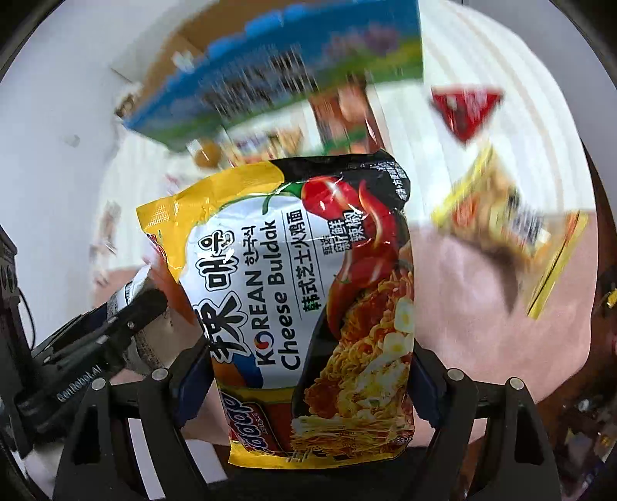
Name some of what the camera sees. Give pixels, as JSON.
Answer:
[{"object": "yellow packet", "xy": [501, 220]}, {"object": "red triangular packet", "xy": [465, 106]}, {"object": "silver packet", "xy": [133, 287]}]

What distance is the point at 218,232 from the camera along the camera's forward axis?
0.076 metres

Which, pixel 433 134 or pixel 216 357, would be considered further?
pixel 433 134

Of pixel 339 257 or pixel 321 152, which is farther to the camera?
pixel 321 152

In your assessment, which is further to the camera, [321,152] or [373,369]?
[321,152]

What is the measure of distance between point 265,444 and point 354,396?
5.0 cm

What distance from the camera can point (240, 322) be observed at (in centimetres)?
7.3

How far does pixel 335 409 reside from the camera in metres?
0.076

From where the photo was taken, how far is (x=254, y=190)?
7.9 centimetres

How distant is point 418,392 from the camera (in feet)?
0.237

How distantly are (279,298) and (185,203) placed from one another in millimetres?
54

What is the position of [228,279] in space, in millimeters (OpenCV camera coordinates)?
(-26, 6, 73)

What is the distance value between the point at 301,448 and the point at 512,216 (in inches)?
10.13

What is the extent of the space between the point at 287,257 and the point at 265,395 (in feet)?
0.167

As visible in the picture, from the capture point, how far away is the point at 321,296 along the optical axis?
72mm

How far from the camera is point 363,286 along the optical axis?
0.235ft

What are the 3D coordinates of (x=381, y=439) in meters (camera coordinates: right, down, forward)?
(0.031, 0.079, 0.079)

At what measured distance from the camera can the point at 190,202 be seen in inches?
3.28
